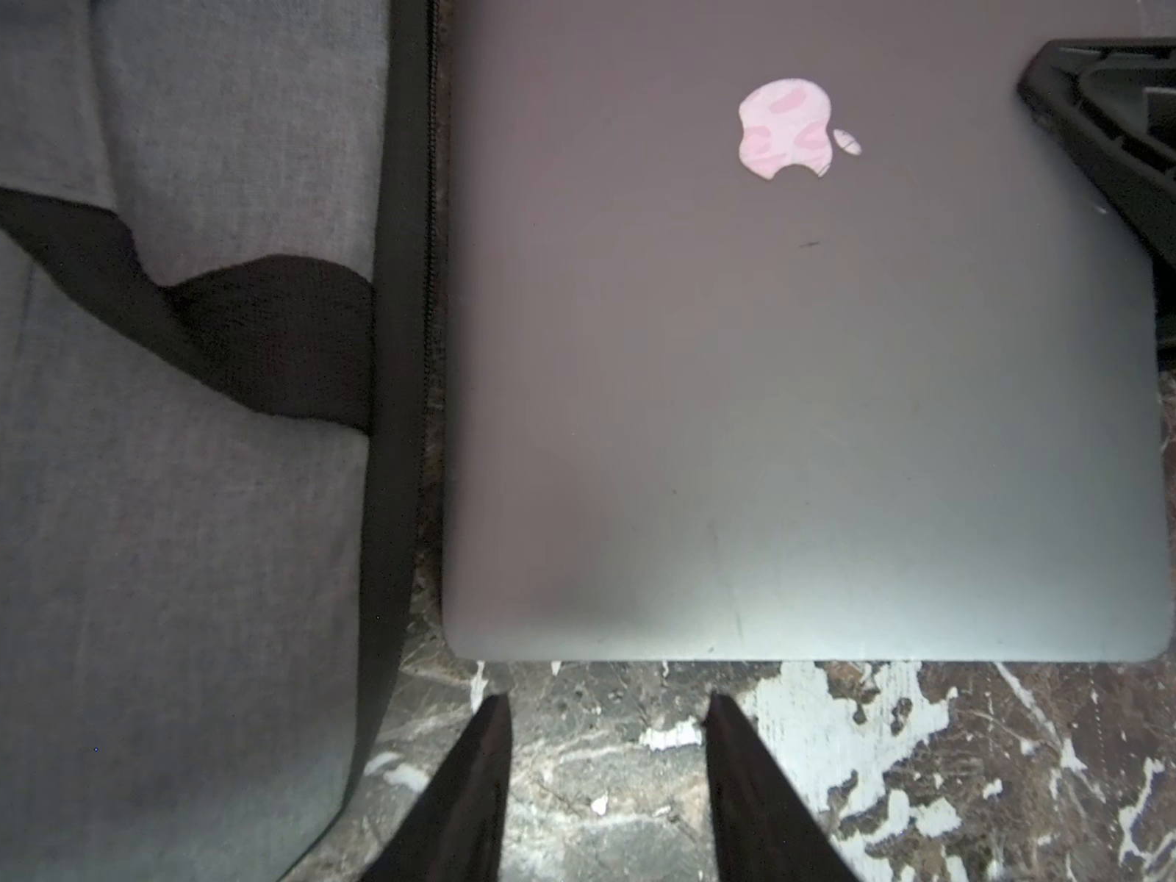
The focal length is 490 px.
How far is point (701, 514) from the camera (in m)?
0.137
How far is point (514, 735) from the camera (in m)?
0.079
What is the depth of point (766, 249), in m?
0.140
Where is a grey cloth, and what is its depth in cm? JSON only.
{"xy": [141, 522], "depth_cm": 10.4}
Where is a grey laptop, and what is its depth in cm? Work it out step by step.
Location: (802, 393)
Endpoints: (450, 330), (1152, 330)
Span in pixels = 1152 - 450 = 702 px
Actual span ≈ 20.9 cm
Distance = focal length · actual span / span in pixels = 490 · 20.9 / 702 = 14.6 cm
